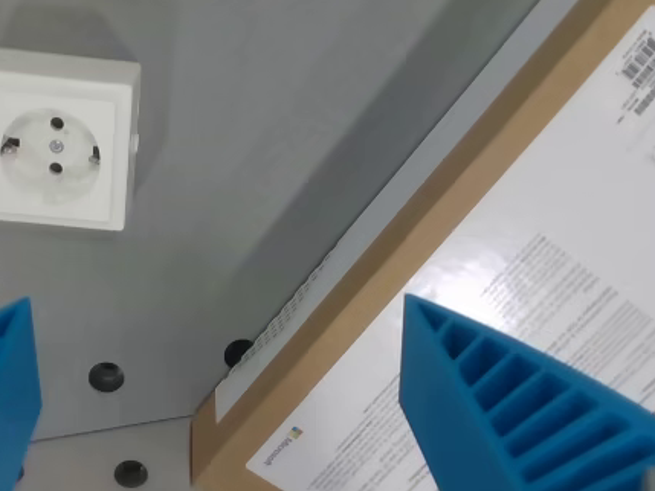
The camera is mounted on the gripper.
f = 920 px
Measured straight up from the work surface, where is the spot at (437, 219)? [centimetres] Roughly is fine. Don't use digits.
six centimetres
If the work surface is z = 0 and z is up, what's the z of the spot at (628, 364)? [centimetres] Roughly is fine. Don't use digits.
six centimetres
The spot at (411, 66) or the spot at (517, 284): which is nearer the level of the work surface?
the spot at (411, 66)
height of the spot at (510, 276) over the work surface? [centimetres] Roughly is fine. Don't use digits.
six centimetres
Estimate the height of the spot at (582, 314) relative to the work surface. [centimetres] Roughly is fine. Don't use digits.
six centimetres
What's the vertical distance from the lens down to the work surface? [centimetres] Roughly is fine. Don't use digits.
forty-one centimetres
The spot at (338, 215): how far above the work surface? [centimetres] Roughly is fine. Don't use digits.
zero centimetres
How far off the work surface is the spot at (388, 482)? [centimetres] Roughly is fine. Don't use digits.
six centimetres
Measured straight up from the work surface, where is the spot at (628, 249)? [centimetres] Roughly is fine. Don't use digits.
six centimetres
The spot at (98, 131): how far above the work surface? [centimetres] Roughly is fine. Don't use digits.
five centimetres
